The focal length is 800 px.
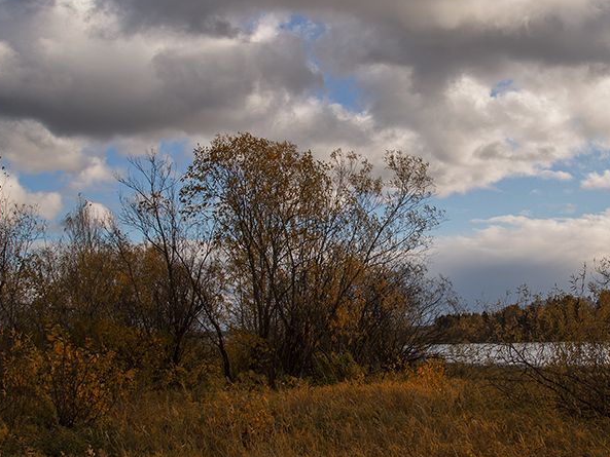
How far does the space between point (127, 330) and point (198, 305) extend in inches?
79.0

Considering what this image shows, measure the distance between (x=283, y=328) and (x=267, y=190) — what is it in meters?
3.89

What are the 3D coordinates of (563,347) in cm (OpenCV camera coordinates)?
(456, 211, 1392)

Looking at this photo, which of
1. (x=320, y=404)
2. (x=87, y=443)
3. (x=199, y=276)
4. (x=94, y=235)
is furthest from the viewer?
(x=94, y=235)

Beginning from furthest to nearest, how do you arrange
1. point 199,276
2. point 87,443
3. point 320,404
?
point 199,276, point 320,404, point 87,443

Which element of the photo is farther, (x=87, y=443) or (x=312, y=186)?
(x=312, y=186)

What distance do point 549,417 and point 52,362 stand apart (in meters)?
8.06

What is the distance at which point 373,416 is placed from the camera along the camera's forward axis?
42.1 ft

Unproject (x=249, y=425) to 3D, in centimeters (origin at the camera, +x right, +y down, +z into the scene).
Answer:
(-80, 295, 1221)

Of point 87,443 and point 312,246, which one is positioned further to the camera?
point 312,246

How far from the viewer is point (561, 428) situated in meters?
10.7

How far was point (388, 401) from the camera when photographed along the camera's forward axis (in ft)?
47.1

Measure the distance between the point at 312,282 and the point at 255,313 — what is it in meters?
1.86

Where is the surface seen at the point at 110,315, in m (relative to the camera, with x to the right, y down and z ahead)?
(-5.52, 2.51, 23.65)

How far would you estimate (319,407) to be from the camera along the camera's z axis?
45.5 ft

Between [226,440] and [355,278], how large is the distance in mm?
11879

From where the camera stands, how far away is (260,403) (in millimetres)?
14058

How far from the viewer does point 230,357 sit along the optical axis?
74.6 feet

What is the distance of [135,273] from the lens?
2377 centimetres

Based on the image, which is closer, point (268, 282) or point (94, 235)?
point (268, 282)

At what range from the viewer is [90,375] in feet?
46.9

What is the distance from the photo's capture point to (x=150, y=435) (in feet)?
40.4

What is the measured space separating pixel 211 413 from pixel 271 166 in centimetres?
972
